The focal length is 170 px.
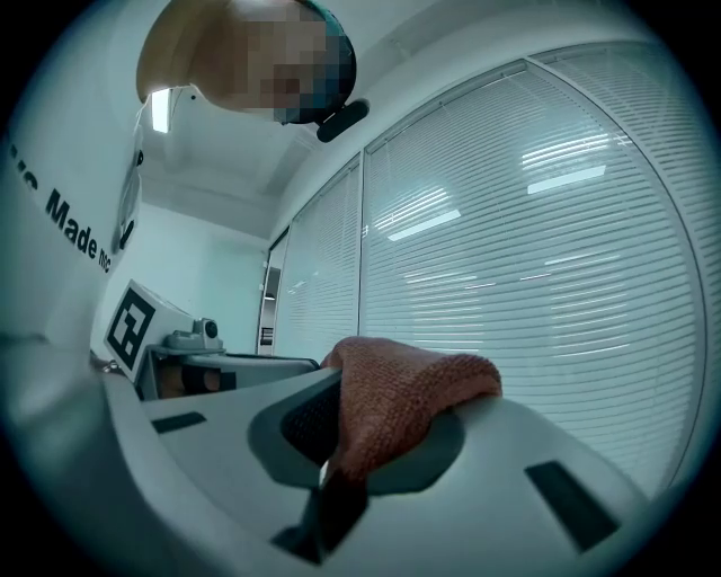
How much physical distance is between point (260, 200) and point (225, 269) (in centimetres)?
127.7

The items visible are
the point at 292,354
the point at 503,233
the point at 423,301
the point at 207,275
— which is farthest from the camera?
the point at 207,275

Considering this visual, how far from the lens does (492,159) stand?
0.395m

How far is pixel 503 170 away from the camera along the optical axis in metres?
0.371

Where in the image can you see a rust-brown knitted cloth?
[398,398]

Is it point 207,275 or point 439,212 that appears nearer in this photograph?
point 439,212

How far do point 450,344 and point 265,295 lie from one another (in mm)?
2401

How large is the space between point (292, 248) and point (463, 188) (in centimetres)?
140.7

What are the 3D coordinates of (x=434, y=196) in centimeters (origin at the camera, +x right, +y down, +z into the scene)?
(26.5, -32.4, 55.1)

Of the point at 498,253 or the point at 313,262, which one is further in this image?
the point at 313,262

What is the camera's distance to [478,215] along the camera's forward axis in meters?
0.427

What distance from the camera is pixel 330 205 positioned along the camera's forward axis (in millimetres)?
1130

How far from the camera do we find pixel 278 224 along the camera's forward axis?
2.108 metres

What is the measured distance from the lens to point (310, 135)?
1.587m

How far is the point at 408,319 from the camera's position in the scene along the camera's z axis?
0.546 m

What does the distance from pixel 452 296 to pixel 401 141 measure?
851mm

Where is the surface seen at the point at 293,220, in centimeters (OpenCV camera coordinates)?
(-71.5, -68.4, 165.1)

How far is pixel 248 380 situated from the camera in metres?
0.104
